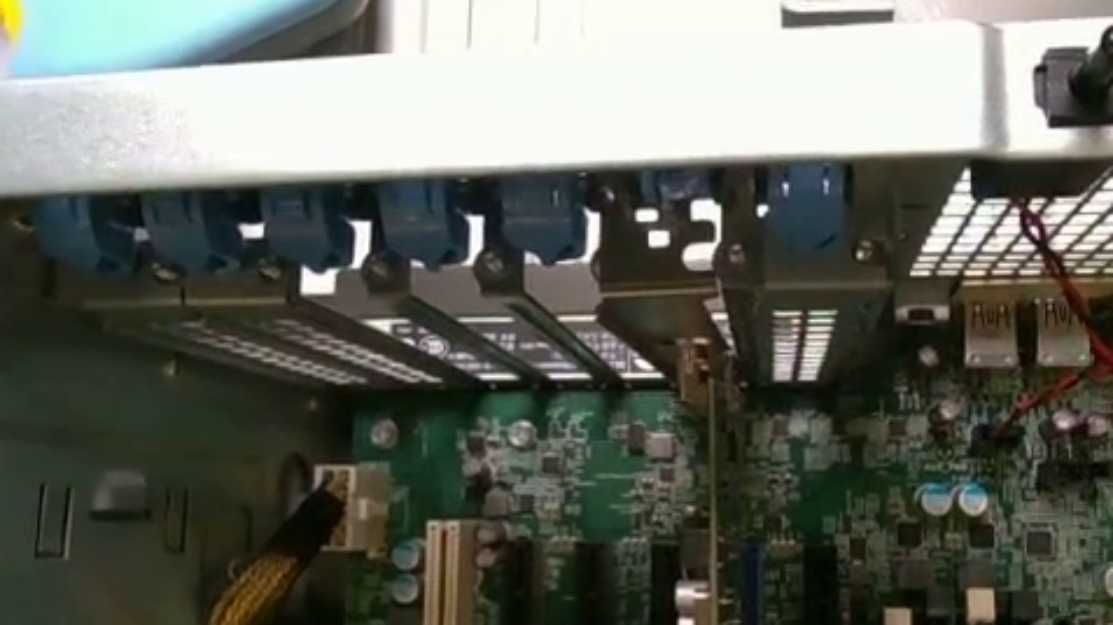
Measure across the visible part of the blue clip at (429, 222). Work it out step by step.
True span ~ 1.3 cm
Edges: (380, 228), (466, 219)
Apparent span = sqrt((466 - 380)**2 + (228 - 219)**2) = 86 px
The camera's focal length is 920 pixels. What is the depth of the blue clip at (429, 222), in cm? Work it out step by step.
Distance = focal length * true span / apparent span = 920 * 1.3 / 86 = 13.9 cm
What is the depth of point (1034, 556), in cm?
24.1
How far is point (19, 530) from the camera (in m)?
0.162
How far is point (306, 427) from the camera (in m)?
0.260
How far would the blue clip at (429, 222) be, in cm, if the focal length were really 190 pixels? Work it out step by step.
Distance = focal length * true span / apparent span = 190 * 1.3 / 86 = 2.9 cm
